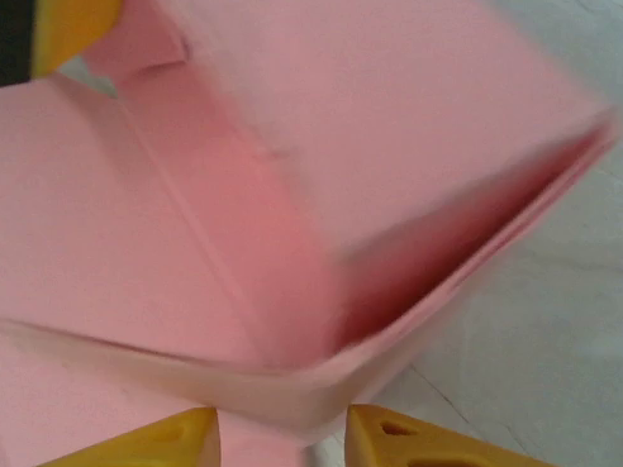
The spot at (67, 295) lies at roughly 7.0 in from the camera.
The spot at (88, 90) sits 7.8 in from the camera.
Out of the spot at (213, 356) and the spot at (594, 385), closest to the camera is the spot at (594, 385).
Between the spot at (562, 434) and the spot at (233, 181), the object deeper in the scene is the spot at (233, 181).
